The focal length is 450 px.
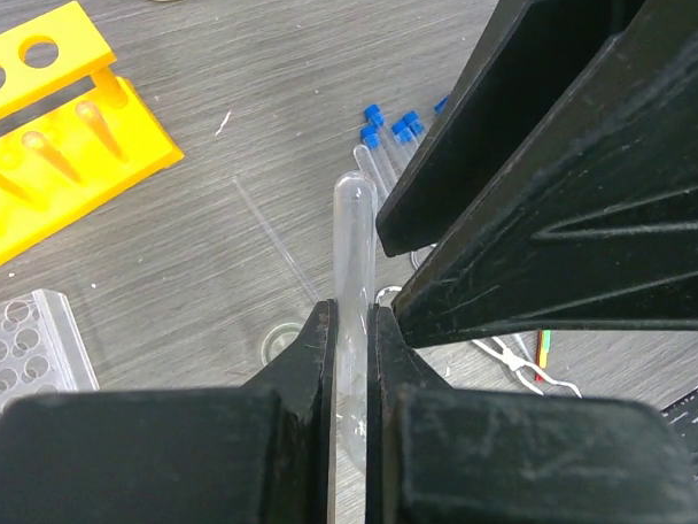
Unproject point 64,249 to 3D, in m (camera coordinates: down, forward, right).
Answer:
(-0.009, 0.331, -0.209)

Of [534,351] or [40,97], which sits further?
[534,351]

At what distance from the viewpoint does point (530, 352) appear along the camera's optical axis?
374mm

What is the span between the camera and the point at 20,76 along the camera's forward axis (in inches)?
10.17

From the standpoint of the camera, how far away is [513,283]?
0.295 ft

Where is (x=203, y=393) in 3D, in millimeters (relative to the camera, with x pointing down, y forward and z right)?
(10, 35, -11)

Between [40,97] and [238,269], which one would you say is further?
[238,269]

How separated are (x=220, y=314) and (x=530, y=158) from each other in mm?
298

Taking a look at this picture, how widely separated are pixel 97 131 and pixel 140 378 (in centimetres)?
17.1

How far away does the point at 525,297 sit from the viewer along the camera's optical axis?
0.092m

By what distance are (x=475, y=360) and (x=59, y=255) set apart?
0.330 m

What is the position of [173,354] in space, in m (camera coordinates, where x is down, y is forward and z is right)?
(0.068, 0.331, -0.128)

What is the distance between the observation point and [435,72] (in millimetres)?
408

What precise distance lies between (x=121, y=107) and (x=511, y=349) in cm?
36.3

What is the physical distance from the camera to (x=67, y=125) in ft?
1.092

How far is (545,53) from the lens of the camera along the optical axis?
10.1 centimetres

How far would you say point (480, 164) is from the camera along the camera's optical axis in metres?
0.116

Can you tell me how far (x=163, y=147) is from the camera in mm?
342

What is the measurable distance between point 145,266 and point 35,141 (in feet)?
0.366

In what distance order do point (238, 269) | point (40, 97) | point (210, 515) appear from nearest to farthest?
1. point (210, 515)
2. point (40, 97)
3. point (238, 269)

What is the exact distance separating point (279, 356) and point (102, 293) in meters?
0.285

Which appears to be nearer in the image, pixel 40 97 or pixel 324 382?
pixel 324 382

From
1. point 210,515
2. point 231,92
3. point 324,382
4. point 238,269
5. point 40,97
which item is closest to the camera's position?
point 210,515
